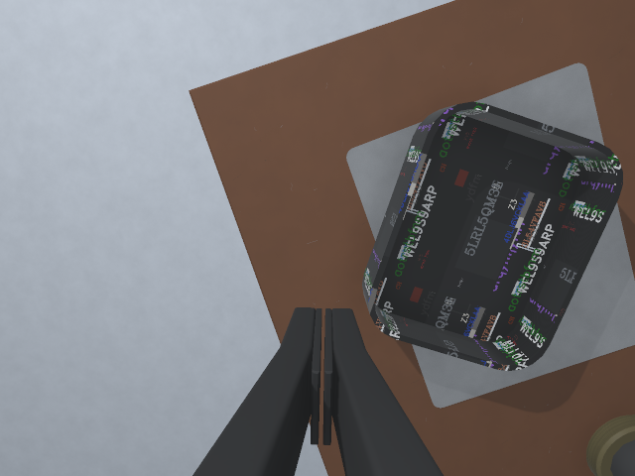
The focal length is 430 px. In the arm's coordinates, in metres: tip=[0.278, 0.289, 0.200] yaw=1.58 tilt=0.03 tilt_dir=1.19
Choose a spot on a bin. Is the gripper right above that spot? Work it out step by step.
Bin: at (488, 234)
Going straight down, the gripper lands at: (319, 211)
Offset right in the image ≈ 0.169 m
Offset up in the image ≈ -0.019 m
Image right, in the arm's axes = (cos(yaw), sin(yaw)) = (cos(1.58), sin(1.58)) = (-0.009, 1.000)
Image up, in the arm's axes = (-sin(yaw), cos(yaw)) = (-1.000, -0.009)
Move = offset right × image right + offset up × image up = 0.169 × (-0.009, 1.000) + (-0.019) × (-1.000, -0.009) = (0.017, 0.169) m
Goal = tip + move = (0.278, 0.289) + (0.017, 0.169) = (0.295, 0.458) m
Distance to move = √(0.017² + 0.169²) = 0.170 m
Lined up (within 0.02 m)? 0.170 ≥ 0.02, so no
